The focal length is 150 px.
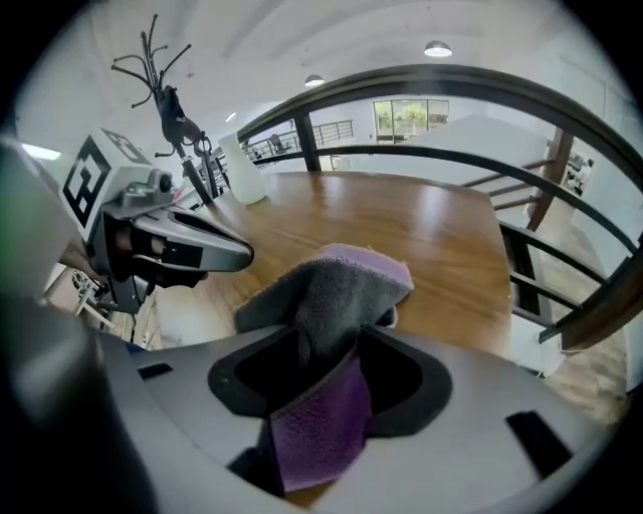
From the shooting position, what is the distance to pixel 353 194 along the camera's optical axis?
0.328 meters

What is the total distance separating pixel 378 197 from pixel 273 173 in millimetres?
602

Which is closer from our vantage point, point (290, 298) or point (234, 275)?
point (290, 298)

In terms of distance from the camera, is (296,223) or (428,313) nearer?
(428,313)

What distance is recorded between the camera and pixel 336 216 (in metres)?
0.275

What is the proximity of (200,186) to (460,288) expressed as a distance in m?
0.976

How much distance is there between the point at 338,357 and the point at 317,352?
0.016 metres

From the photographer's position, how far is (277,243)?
0.827 feet

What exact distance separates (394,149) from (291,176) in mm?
382

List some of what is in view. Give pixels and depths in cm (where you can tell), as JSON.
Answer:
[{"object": "cloth", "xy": [337, 292], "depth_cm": 10.1}, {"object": "coat rack", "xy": [166, 90]}]

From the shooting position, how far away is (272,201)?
402 mm

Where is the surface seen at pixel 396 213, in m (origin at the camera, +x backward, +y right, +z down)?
(-0.247, 0.124, -0.066)

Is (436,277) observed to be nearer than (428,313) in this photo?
No

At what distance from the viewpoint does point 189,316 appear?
173 millimetres

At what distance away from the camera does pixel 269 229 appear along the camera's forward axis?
0.293m

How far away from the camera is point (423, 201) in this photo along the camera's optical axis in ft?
0.847

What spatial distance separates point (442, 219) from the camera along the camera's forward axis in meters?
0.212

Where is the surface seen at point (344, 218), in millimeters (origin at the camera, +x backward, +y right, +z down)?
(-265, 34, -59)
